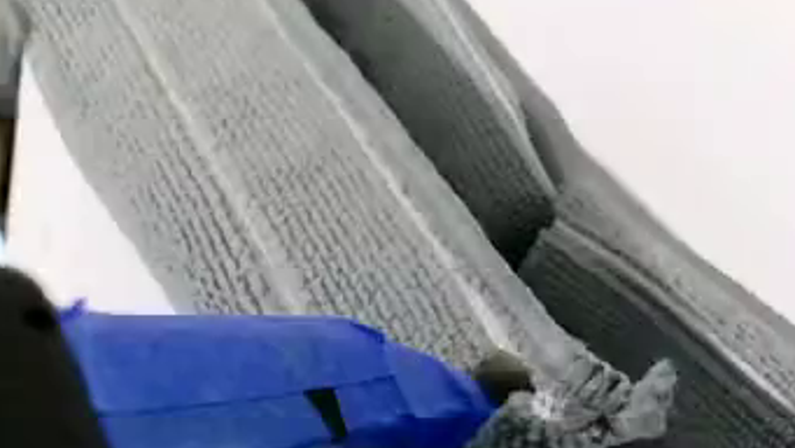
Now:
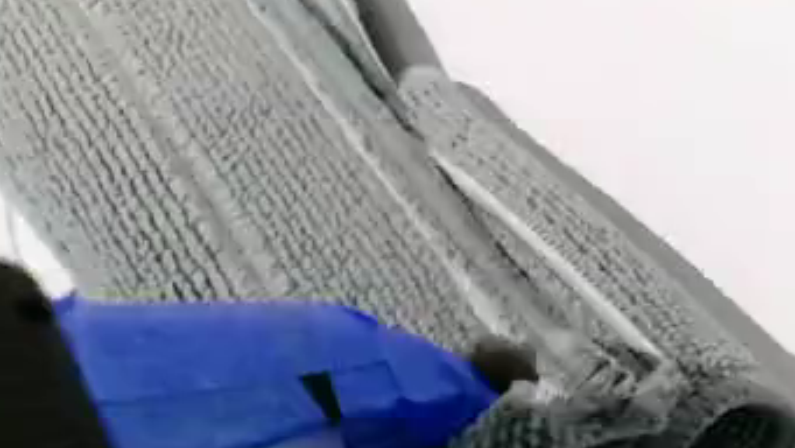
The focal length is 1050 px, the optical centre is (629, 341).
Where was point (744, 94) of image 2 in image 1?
out of view
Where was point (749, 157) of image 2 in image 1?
out of view
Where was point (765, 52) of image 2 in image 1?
out of view
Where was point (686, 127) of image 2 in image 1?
out of view
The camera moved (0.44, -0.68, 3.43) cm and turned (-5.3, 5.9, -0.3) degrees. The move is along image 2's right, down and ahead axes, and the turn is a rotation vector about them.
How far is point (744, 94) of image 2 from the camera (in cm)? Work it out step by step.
In image 1: out of view, so can't triangulate
Estimated depth ≈ 14.8 cm
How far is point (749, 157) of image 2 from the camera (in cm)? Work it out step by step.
In image 1: out of view, so can't triangulate
Estimated depth ≈ 14.9 cm
